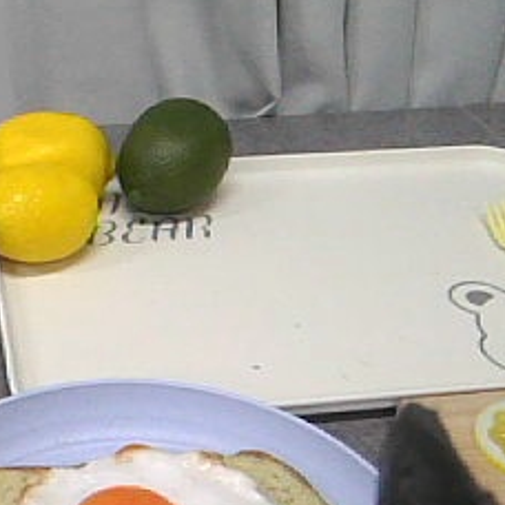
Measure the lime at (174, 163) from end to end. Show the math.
True size ≈ 7.2 cm
Edges: (174, 98), (174, 213)
Apparent size = 213 - 98 = 115 px
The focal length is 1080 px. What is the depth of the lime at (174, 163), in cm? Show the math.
Depth = focal length × true size / apparent size = 1080 × 7.2 / 115 = 67.6 cm
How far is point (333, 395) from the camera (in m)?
0.53
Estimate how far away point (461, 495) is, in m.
0.10
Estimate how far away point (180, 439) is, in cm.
48.2
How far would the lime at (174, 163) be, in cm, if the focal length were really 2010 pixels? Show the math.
Depth = focal length × true size / apparent size = 2010 × 7.2 / 115 = 125.8 cm
